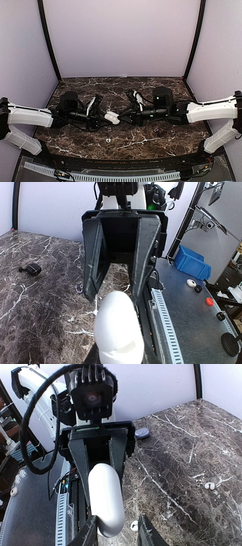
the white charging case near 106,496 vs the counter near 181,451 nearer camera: the white charging case
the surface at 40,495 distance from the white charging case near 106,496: 47.7 centimetres
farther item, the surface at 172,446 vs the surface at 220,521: the surface at 172,446
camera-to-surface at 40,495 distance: 44.9 centimetres
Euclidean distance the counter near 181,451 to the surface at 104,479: 35.7 centimetres
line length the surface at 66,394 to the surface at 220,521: 44.1 centimetres
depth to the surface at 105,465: 12.7 centimetres
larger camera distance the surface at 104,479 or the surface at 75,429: the surface at 75,429
